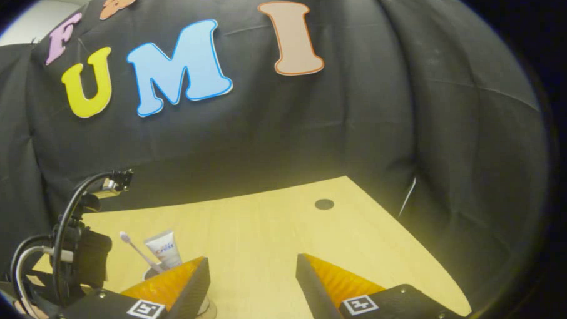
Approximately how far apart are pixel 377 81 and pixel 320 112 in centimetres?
22.7

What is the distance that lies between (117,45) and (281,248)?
94.9 cm

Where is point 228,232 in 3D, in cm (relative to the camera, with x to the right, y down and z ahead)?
(-12.8, 20.0, 43.9)

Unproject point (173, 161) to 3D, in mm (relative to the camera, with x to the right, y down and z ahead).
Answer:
(-373, 4, 611)

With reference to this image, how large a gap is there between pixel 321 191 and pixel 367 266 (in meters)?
0.33

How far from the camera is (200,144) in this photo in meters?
0.60

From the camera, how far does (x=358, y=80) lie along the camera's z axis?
546mm

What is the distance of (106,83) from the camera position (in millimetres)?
492

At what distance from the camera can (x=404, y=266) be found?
26.9 centimetres

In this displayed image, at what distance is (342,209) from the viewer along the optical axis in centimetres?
49.1

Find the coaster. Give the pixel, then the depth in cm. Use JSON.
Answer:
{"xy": [207, 315], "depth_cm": 20.0}

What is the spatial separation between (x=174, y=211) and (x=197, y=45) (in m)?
0.62

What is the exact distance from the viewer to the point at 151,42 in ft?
1.55

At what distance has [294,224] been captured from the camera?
1.482 feet

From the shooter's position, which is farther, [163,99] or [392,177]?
[392,177]

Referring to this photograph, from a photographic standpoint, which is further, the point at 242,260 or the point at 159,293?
the point at 242,260

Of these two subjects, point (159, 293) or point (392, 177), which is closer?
point (159, 293)

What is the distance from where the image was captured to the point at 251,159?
24.74 inches
